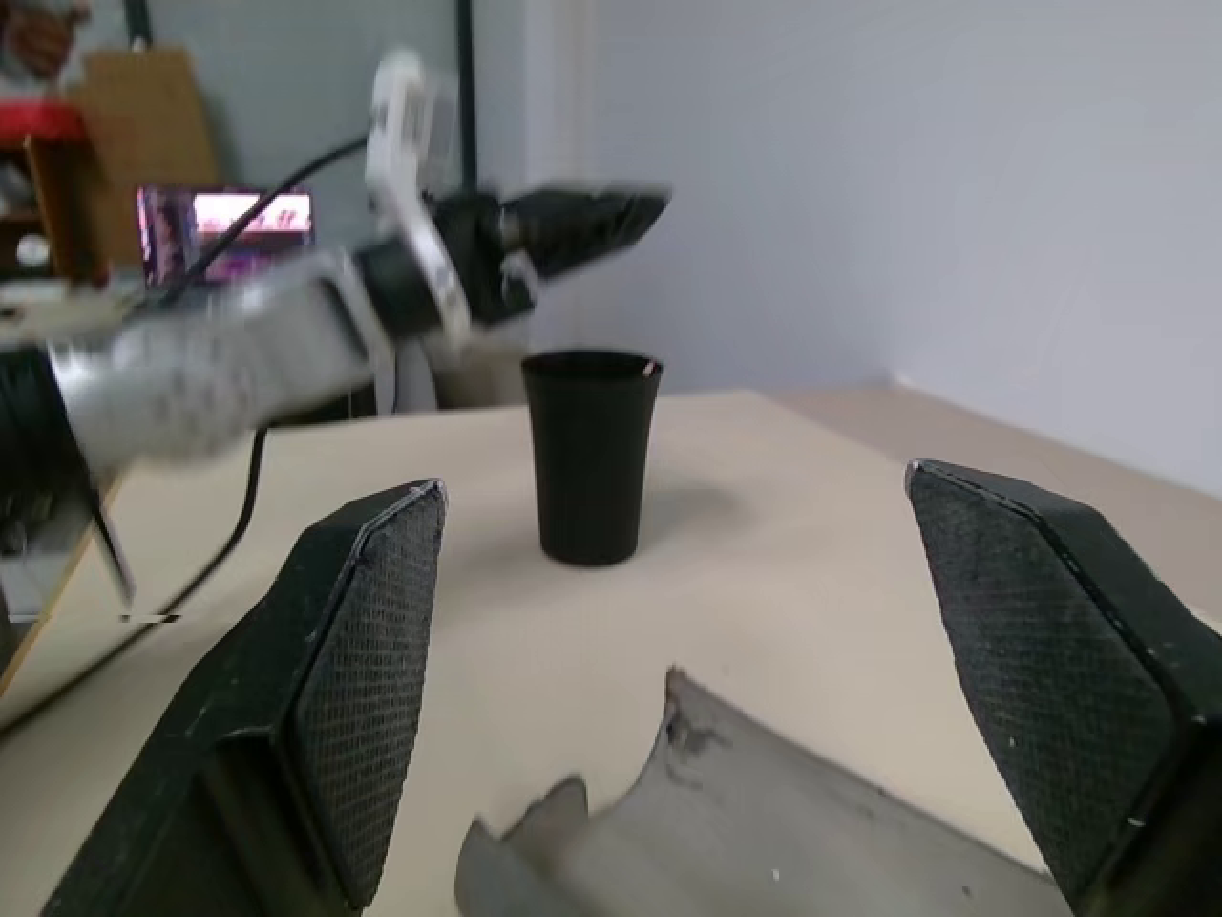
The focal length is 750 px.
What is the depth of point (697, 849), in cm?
24.4
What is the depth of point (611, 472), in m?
0.411
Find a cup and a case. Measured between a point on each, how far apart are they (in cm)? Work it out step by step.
Cup: at (594, 461), depth ~ 40.5 cm
Case: at (766, 820), depth ~ 24.4 cm
Gap across the image ~ 13.0 cm
Depth gap = 40.5 - 24.4 = 16.1 cm
Distance = sqrt(gap across the image**2 + depth gap**2) = sqrt(13.0**2 + 16.1**2) = 20.7 cm
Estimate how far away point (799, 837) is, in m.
0.236
